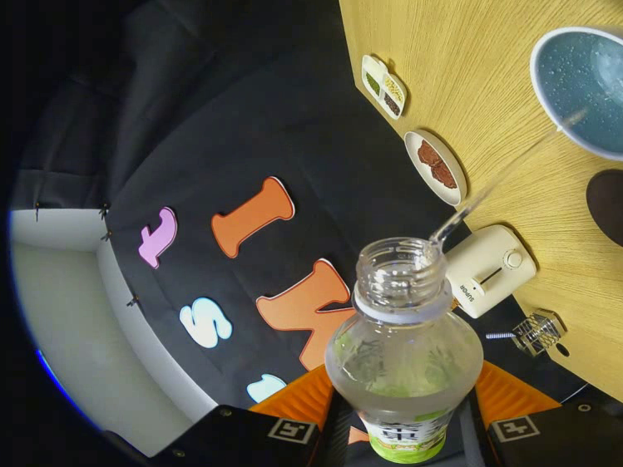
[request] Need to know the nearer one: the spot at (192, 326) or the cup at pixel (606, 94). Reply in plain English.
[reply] Between the spot at (192, 326) and the cup at pixel (606, 94), the one that comes first in depth is the cup at pixel (606, 94).
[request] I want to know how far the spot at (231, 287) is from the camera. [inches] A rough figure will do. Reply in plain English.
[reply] The camera sees the spot at (231, 287) at a depth of 32 inches.
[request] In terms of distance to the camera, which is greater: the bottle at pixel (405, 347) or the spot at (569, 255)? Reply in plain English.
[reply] Given the bottle at pixel (405, 347) and the spot at (569, 255), the farther one from the lens is the spot at (569, 255).
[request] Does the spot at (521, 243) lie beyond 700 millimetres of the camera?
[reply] no
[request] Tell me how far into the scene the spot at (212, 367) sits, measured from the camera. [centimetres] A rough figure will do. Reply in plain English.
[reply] From where the picture was taken, the spot at (212, 367) is about 84 centimetres away.
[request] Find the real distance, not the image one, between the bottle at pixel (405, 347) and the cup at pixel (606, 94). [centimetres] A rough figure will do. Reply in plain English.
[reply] Going straight from the bottle at pixel (405, 347) to the cup at pixel (606, 94) covers 19 centimetres.
